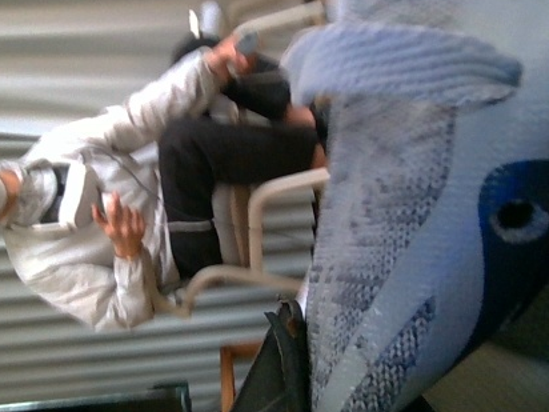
- the surface at [509, 2] camera depth: 72 millimetres.
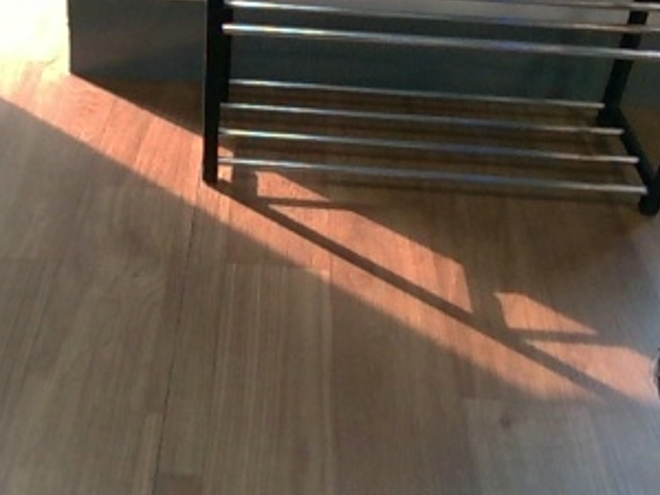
- the surface at [183, 471] camera depth: 684 millimetres.
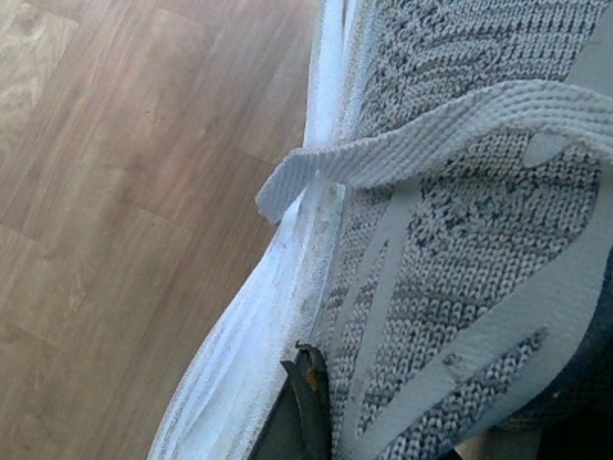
- the grey knit shoe at [476, 182] camera depth: 77 millimetres.
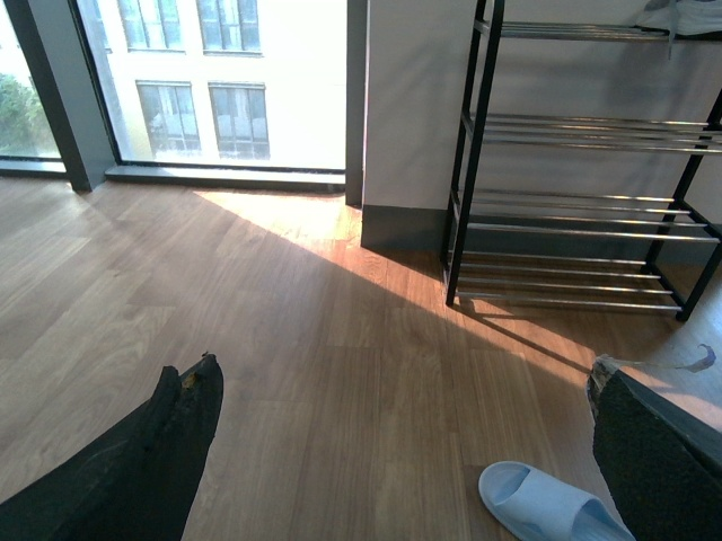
- the surface at [709, 500] camera depth: 68 millimetres.
